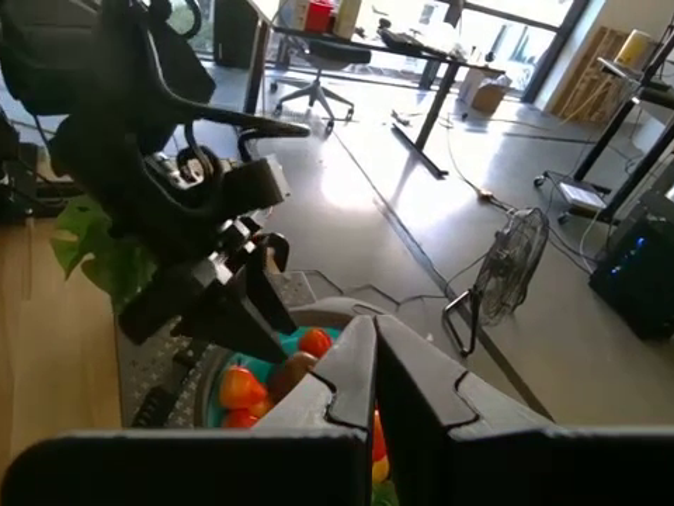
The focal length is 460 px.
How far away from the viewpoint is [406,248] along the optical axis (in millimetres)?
2457

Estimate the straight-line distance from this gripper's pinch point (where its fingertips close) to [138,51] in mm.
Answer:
213

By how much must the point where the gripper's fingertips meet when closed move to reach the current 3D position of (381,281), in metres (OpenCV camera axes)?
(0.202, 0.119, 2.073)

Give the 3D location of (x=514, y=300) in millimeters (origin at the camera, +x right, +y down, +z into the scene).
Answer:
(800, 211, 2048)

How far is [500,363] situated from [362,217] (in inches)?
42.18

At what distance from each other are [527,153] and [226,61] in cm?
269.2

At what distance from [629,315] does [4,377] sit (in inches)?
110.20

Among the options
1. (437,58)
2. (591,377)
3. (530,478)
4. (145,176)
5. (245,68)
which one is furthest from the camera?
(245,68)

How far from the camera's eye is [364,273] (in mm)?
2193

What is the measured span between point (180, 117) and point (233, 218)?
0.084 meters

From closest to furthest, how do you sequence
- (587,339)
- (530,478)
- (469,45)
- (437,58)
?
(530,478) < (587,339) < (437,58) < (469,45)

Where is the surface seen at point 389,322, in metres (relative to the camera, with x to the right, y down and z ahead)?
(0.011, 0.015, 0.099)

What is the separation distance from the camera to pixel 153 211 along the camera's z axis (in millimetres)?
290

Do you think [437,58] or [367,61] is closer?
[437,58]

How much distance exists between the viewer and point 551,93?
5014 mm

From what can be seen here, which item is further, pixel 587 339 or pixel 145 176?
pixel 587 339

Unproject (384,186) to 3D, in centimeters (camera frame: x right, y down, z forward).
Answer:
(30.1, -42.8, 291.6)

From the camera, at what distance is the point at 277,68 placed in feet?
11.681

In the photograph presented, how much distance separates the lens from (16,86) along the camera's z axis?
0.281 m

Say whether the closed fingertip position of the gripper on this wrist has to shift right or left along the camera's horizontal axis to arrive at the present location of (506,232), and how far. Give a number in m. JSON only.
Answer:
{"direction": "right", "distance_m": 0.693}

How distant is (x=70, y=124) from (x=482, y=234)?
107.97 inches

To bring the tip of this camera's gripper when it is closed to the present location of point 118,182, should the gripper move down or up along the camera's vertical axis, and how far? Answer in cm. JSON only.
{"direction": "up", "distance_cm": 6.3}

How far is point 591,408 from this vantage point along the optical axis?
1904 millimetres

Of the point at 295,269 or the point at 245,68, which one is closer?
the point at 295,269

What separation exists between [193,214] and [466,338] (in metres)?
1.866

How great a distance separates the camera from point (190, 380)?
0.407 m

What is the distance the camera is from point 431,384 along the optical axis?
0.230ft
